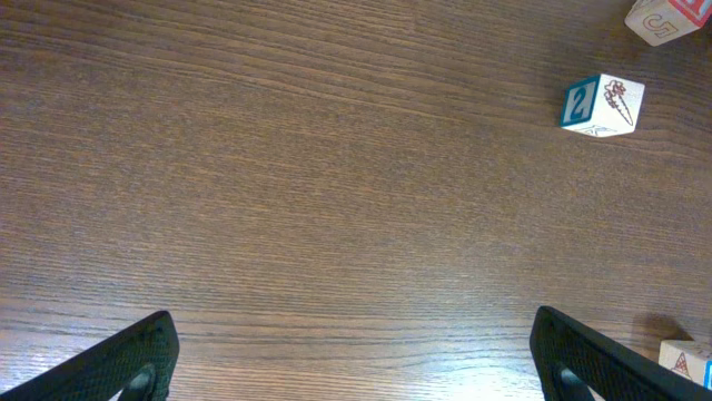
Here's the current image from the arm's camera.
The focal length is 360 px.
the blue-and-white cube located at (604, 98) side-to-side offset from the fingertips: 0.151 m right
tool tip to the pale cube located at (661, 20): 0.284 m
forward reach from the jaw tips to the blue-and-white cube located at (604, 98): 0.153 m
